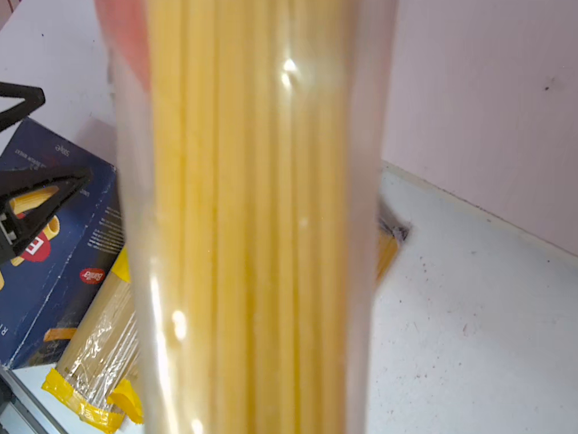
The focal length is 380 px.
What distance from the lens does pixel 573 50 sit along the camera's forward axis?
1.077 feet

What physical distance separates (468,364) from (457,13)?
278 millimetres

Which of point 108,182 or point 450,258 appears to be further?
point 450,258

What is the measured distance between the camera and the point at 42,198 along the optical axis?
0.27m

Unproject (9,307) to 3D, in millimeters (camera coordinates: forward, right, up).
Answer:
(331, -265, -80)

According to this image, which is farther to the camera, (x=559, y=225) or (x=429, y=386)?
(x=429, y=386)

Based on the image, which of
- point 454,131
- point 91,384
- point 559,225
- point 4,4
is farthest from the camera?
point 4,4

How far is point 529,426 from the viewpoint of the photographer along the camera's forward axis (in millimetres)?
329

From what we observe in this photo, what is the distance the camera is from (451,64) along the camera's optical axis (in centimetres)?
33.8

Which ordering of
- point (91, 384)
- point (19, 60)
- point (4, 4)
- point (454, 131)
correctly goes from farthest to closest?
1. point (4, 4)
2. point (19, 60)
3. point (91, 384)
4. point (454, 131)

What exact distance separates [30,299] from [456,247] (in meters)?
0.39

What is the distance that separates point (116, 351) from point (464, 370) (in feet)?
1.02

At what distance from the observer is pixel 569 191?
30.4 centimetres

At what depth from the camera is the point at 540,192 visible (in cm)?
30.6

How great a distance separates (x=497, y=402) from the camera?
1.100ft

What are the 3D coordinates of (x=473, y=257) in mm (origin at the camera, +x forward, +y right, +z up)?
(363, 159, -33)

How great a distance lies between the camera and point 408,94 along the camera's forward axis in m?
0.34

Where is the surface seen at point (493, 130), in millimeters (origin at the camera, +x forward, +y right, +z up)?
(321, 155, 63)

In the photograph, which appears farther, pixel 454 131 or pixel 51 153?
pixel 51 153

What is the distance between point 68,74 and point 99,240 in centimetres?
25.7

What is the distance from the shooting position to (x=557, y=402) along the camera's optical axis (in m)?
0.33

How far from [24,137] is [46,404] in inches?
10.36

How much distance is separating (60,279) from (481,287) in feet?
1.23
